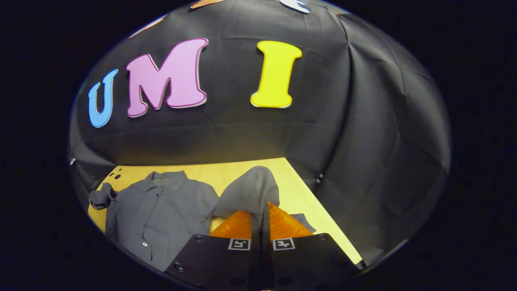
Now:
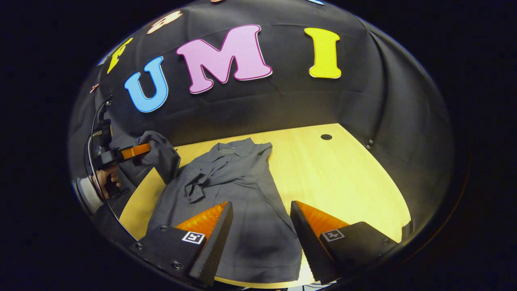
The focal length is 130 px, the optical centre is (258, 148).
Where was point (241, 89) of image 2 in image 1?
[175, 117]
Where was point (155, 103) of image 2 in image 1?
[102, 119]
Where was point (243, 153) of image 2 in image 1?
[174, 187]
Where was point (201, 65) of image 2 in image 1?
[139, 86]
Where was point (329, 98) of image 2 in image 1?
[274, 130]
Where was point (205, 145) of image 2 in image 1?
[144, 171]
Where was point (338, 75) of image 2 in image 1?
[287, 103]
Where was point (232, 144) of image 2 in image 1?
[166, 174]
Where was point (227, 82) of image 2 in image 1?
[160, 108]
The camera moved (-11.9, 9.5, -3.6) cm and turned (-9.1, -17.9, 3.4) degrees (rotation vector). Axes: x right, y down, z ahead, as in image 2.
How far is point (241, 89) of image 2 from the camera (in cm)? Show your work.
Same point in image 1: (175, 117)
Lens distortion: too large to triangulate
Depth by eye: about 49.1 cm
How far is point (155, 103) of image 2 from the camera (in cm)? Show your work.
Same point in image 1: (102, 119)
Lens distortion: too large to triangulate
Depth by eye: about 46.2 cm
